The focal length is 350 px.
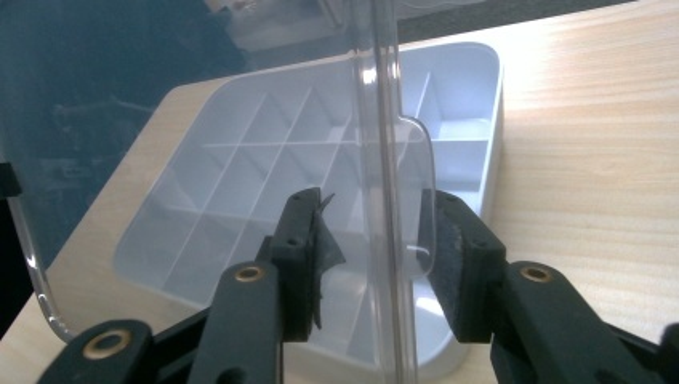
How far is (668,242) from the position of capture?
209mm

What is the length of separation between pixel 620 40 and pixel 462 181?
181 millimetres

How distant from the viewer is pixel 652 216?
0.717ft

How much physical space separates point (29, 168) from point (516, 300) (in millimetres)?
296

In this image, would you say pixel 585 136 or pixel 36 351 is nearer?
pixel 585 136

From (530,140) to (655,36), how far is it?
0.128 metres

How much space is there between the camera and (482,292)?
0.075 meters

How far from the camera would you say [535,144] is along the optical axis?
0.906 ft

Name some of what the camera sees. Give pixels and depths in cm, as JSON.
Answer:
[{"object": "tray", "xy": [465, 88], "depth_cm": 29.6}]

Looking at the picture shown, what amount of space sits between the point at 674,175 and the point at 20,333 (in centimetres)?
72.3

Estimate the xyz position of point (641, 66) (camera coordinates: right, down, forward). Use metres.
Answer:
(0.236, -0.098, 0.269)

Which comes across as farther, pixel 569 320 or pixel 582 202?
pixel 582 202

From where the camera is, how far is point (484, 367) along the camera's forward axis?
0.725 ft

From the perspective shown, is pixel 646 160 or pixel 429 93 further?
pixel 429 93

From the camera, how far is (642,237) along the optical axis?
215 millimetres

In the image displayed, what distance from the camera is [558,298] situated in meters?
0.062

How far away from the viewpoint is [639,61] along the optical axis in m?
0.272

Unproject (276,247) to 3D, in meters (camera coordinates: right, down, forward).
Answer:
(-0.013, 0.012, 0.074)
